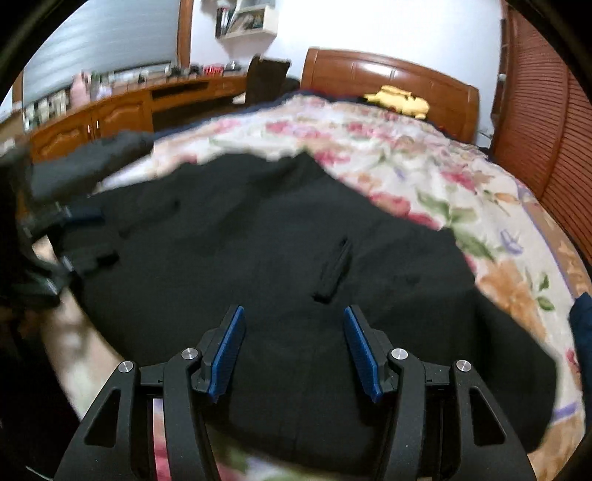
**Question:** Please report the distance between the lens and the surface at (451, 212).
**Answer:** 387 millimeters

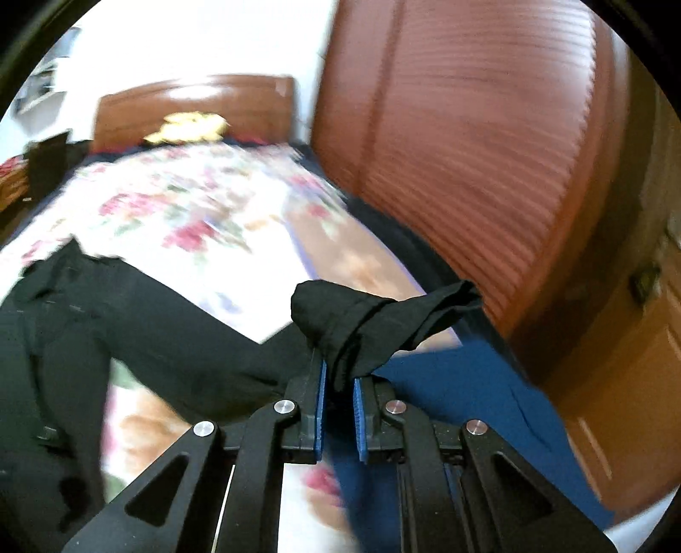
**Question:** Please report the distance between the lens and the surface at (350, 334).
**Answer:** 101 millimeters

